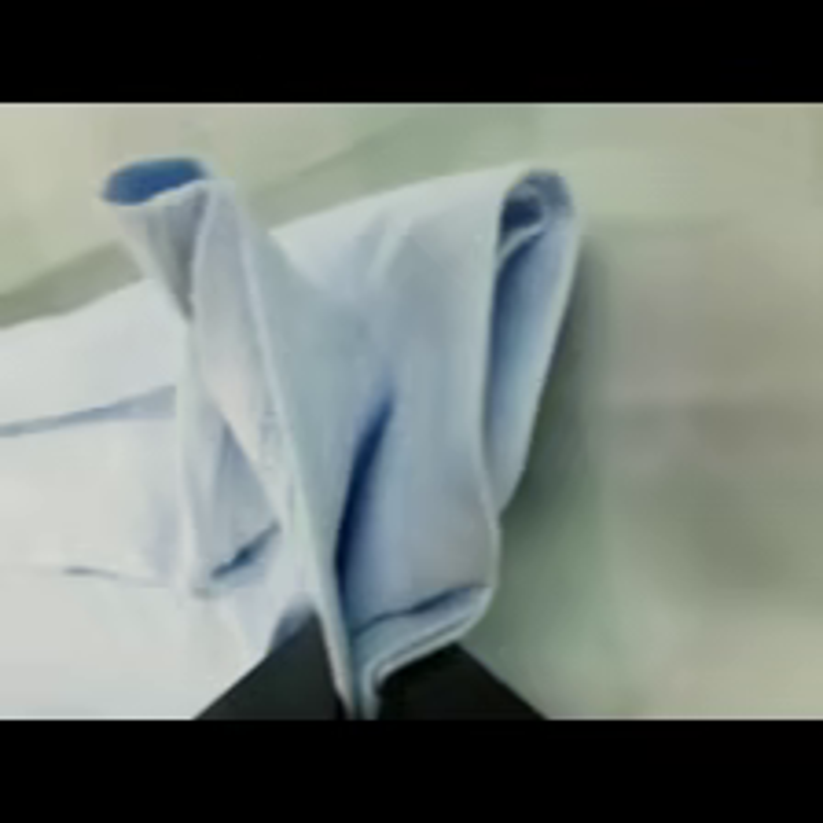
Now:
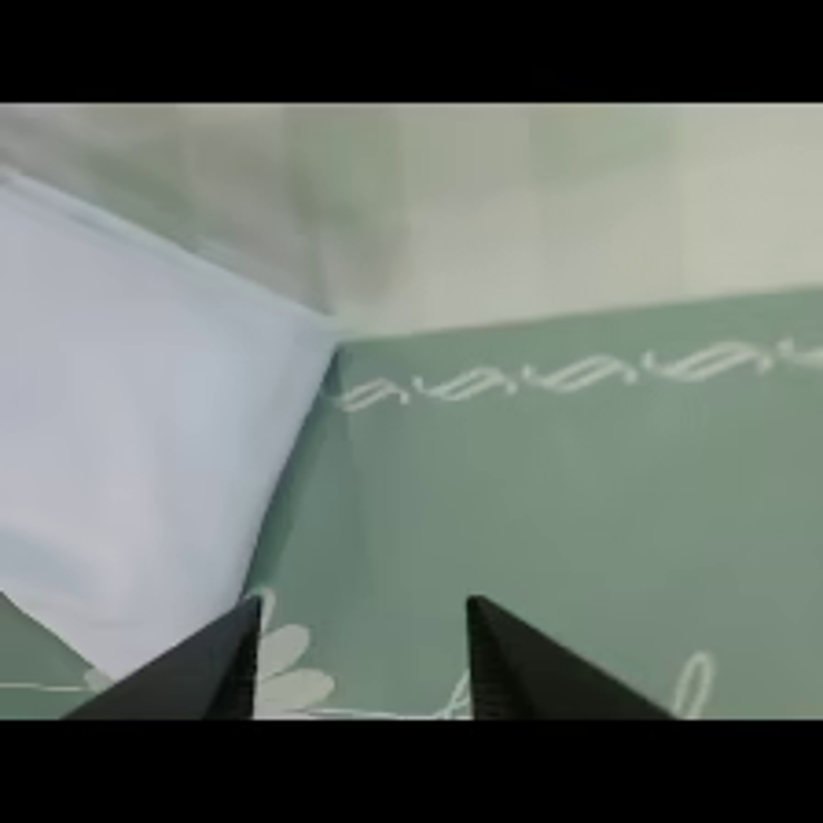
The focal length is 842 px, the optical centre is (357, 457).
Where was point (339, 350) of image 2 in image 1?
out of view
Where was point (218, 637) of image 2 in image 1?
on the gripper
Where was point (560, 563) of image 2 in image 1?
out of view
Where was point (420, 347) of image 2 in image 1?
out of view
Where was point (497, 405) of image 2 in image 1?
out of view
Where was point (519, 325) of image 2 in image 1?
out of view
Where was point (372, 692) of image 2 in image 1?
out of view
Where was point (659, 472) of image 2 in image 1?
out of view
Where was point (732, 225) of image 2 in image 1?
out of view
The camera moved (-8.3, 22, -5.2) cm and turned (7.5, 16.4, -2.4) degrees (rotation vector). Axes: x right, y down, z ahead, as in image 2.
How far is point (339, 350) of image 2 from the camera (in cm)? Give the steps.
Same point in image 1: out of view, so can't triangulate
Depth by eye ≈ 29.5 cm
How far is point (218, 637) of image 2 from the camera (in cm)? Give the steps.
Same point in image 1: it moves with the camera, so can't triangulate
Depth by eye ≈ 16.5 cm
